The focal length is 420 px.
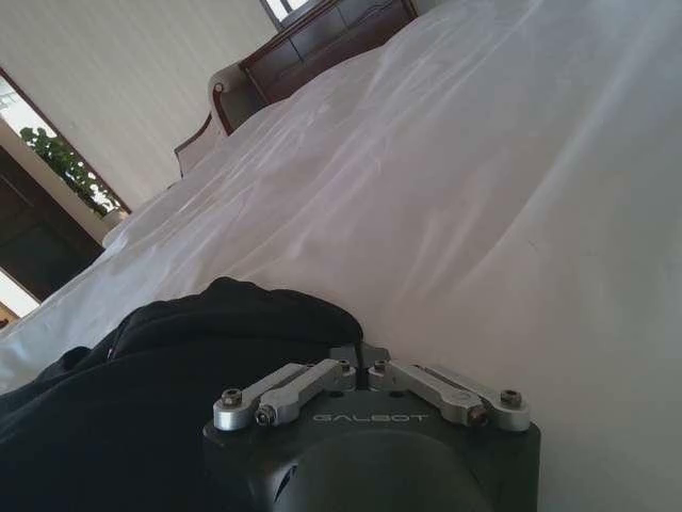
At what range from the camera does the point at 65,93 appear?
3653 millimetres

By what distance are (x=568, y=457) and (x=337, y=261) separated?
0.581 ft

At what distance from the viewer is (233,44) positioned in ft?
10.46

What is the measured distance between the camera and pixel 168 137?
12.220 ft

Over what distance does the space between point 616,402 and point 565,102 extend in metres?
0.22

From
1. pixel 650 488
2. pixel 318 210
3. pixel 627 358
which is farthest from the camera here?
pixel 318 210

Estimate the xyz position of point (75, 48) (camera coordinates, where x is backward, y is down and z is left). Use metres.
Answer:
(-3.409, -1.733, 2.144)

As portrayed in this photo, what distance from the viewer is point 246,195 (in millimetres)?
496

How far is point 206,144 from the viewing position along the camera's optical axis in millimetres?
3555

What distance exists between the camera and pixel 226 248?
405 mm

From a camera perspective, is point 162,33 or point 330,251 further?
point 162,33

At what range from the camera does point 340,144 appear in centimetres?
48.1

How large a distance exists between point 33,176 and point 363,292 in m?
5.36

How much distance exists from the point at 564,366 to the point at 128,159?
4.40 metres

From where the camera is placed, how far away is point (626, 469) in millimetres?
111

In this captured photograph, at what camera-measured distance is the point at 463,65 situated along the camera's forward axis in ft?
1.49

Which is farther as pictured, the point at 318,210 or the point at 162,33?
the point at 162,33

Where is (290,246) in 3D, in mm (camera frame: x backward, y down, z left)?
(-330, -9, 36)

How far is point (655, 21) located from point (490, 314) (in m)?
0.26

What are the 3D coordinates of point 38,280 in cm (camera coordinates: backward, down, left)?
(-414.9, 21.3, 297.3)

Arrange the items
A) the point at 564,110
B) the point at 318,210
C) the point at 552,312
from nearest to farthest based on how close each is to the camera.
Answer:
the point at 552,312
the point at 564,110
the point at 318,210

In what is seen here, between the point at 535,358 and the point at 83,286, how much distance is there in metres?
0.61

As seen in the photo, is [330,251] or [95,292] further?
[95,292]
